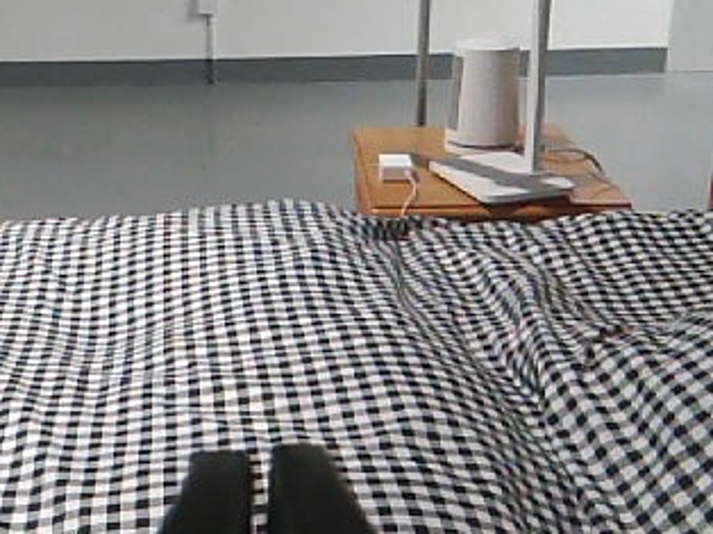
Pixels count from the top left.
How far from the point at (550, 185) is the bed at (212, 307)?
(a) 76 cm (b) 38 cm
(a) 76 cm
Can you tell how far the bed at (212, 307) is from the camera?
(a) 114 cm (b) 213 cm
(a) 114 cm
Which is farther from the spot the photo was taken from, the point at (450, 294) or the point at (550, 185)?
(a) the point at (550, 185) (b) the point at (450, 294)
(a) the point at (550, 185)
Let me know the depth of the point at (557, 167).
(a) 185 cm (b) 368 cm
(a) 185 cm
